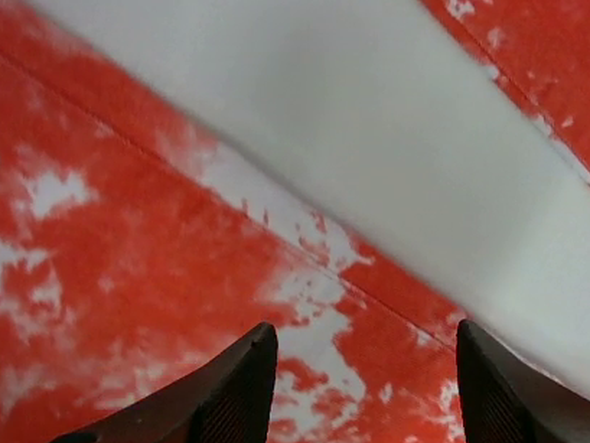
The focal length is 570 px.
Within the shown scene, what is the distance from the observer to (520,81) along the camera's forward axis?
0.784 feet

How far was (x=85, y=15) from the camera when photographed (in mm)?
202

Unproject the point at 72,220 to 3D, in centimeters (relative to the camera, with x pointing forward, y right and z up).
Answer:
(20.7, -7.6, 0.0)

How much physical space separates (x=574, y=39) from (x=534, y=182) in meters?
0.064

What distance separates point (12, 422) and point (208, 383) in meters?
0.151

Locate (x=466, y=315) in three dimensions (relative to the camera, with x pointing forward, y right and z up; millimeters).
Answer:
(252, 79, -43)

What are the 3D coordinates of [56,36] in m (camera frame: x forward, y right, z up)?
(0.198, -0.077, 0.060)

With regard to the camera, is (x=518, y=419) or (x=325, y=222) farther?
(x=325, y=222)

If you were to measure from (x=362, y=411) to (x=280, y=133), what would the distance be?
5.05 inches

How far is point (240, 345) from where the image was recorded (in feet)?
0.425

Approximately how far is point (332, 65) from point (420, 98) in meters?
0.039

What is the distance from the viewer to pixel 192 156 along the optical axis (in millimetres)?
214

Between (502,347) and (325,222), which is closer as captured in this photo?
(502,347)

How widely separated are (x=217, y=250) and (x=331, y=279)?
0.048 meters

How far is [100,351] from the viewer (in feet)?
0.716

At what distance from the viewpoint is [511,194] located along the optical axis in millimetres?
250

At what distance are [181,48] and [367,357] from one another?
0.144m

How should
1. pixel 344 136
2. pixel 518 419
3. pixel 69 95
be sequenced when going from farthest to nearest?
1. pixel 344 136
2. pixel 69 95
3. pixel 518 419

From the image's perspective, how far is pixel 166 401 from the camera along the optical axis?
9.3 cm

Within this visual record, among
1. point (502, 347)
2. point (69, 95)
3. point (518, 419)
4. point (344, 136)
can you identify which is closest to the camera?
point (518, 419)

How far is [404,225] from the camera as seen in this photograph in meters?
0.241

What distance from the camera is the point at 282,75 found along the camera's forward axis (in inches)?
8.60
